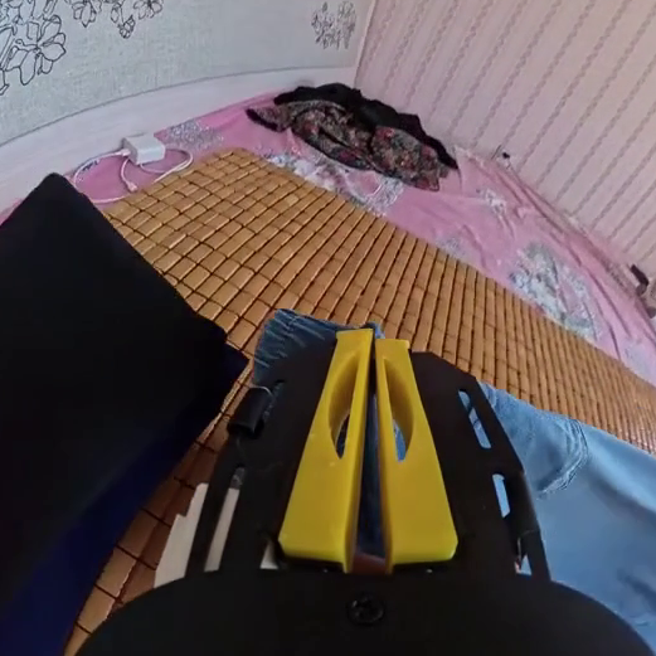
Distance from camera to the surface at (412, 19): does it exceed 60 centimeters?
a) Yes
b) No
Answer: a
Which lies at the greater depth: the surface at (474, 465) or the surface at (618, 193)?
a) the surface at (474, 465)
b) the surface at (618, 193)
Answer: b
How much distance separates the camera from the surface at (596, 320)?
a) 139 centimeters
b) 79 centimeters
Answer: b
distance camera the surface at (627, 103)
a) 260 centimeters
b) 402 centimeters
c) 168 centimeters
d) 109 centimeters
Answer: d
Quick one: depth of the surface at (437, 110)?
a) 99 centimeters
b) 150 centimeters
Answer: b
